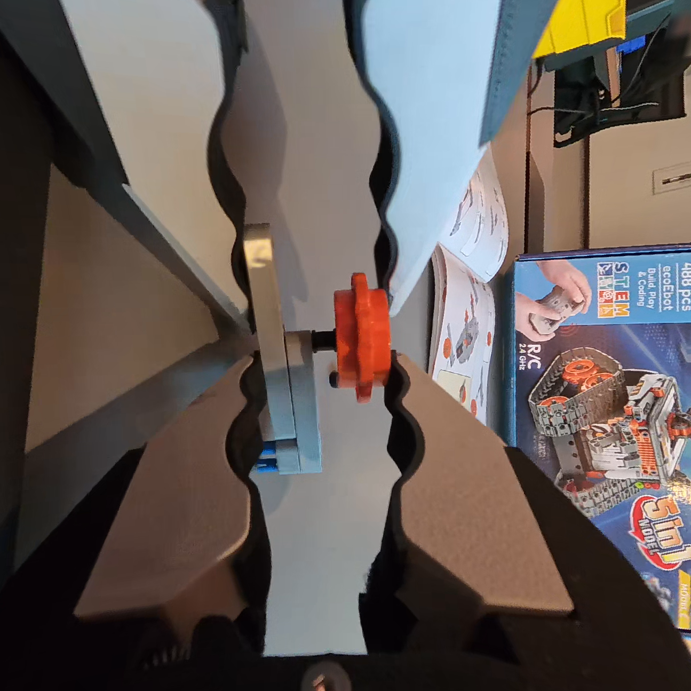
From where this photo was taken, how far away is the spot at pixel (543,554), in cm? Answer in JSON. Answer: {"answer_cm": 6.8}
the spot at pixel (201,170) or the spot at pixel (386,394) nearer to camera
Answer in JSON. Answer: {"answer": "spot at pixel (201,170)"}
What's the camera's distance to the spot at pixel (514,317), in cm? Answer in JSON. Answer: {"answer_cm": 39.5}
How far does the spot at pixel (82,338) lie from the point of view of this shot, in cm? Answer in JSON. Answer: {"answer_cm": 11.0}
